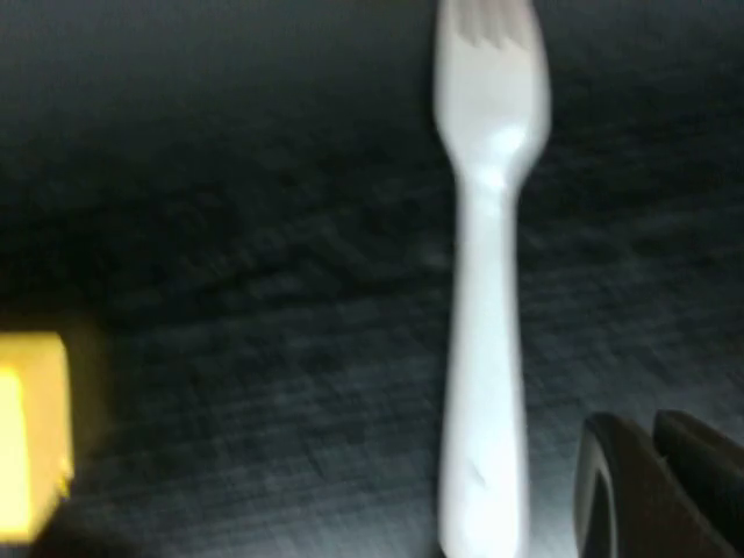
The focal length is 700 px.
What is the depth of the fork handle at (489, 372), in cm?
21.7
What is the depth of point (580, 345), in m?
0.223
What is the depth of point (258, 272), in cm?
20.6
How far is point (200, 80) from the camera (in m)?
0.201
